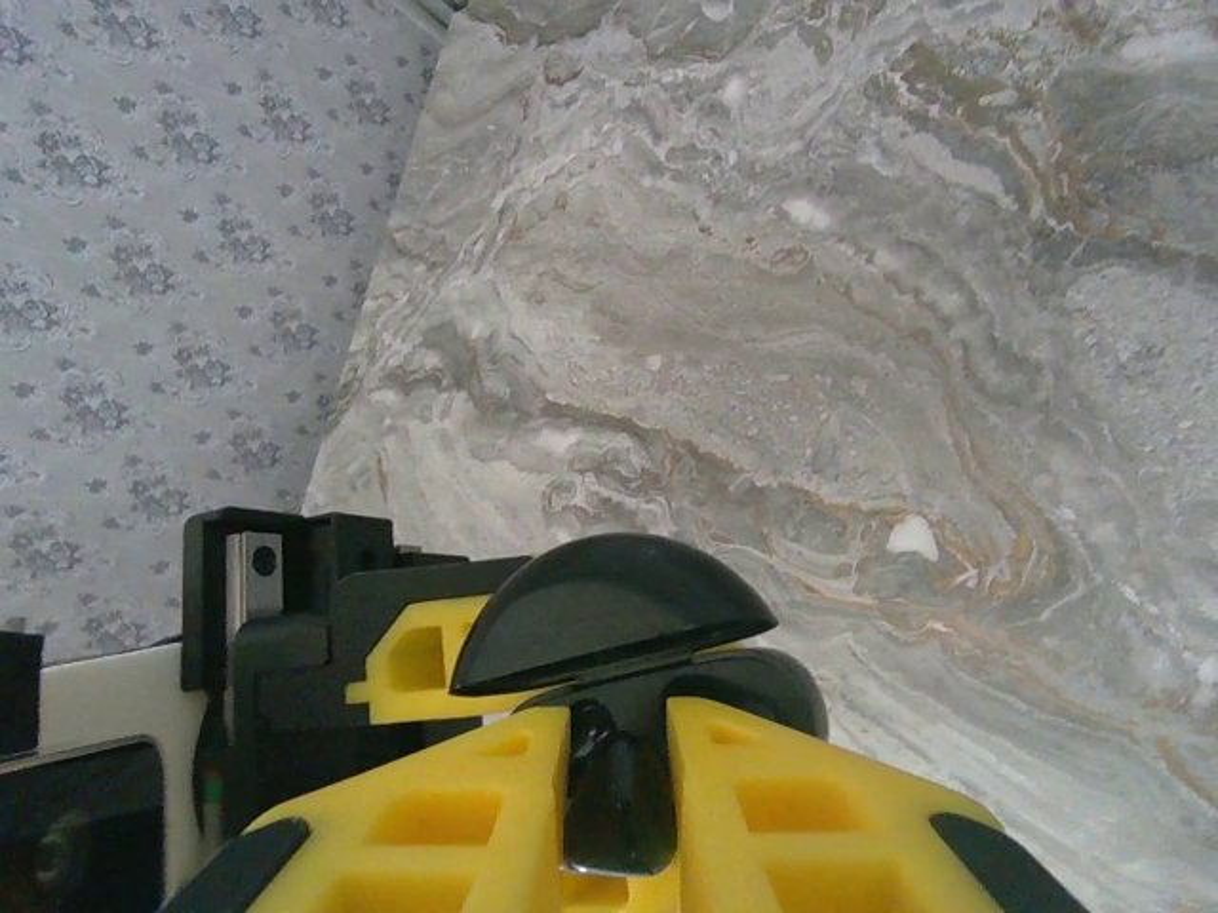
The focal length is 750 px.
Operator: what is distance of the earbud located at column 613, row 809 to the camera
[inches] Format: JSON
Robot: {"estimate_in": 3.6}
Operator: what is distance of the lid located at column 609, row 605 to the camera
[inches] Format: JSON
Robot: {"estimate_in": 3.8}
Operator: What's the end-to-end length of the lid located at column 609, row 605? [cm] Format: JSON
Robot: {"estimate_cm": 3.8}
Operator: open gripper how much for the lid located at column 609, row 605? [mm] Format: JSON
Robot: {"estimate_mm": 17}
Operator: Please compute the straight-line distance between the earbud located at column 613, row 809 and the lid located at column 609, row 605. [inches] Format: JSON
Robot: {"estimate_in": 1.0}
